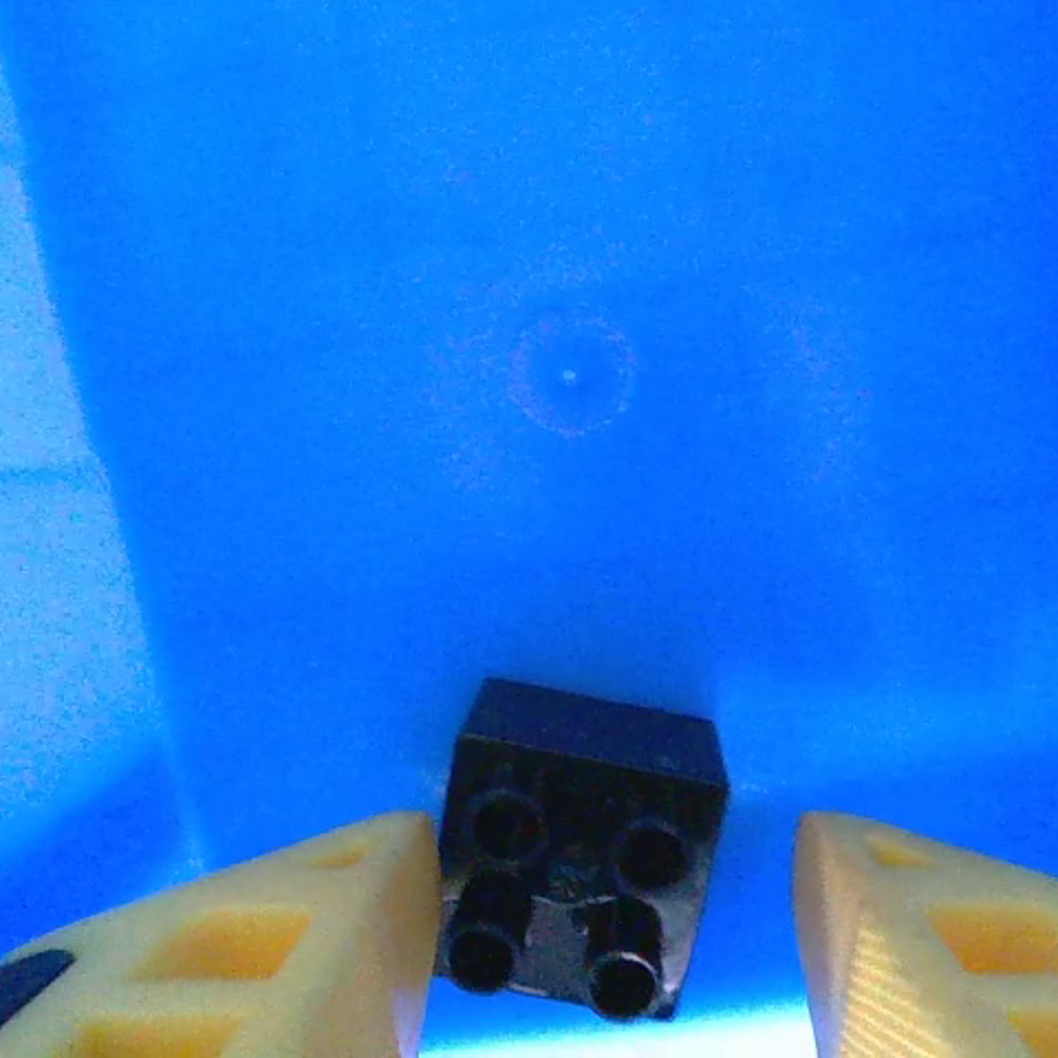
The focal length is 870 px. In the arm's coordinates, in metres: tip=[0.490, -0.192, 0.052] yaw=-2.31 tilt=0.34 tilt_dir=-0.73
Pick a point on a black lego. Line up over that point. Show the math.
Black lego: at (576, 849)
Spot straight below the gripper: (613, 849)
Gap right in the image ≈ -0.004 m
Gap up in the image ≈ 0.000 m
Image right, in the arm's axes = (cos(yaw), sin(yaw)) = (cos(-2.31), sin(-2.31)) = (-0.674, -0.739)
Image up, in the arm's axes = (-sin(yaw), cos(yaw)) = (0.739, -0.674)
Move = gap right × image right + gap up × image up = -0.004 × (-0.674, -0.739) + 0.000 × (0.739, -0.674) = (0.003, 0.003) m
New position = tip + move = (0.490, -0.192) + (0.003, 0.003) = (0.493, -0.189) m
Length of the move = √(0.003² + 0.003²) = 0.004 m
Already lined up (within 0.02 m)? 0.004 < 0.02, so yes
